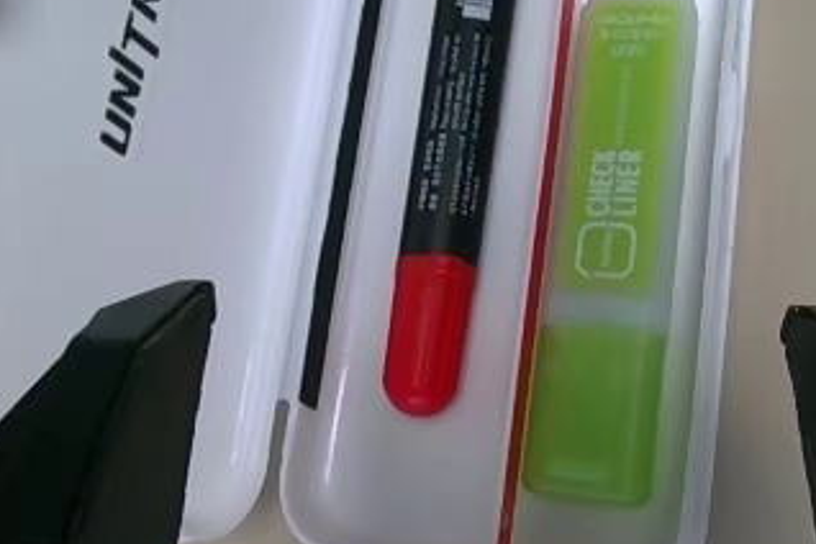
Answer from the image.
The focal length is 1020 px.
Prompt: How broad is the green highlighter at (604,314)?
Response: around 2.4 centimeters

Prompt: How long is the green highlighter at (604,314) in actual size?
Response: around 10.5 centimeters

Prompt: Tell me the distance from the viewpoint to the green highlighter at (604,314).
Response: around 20.1 centimeters

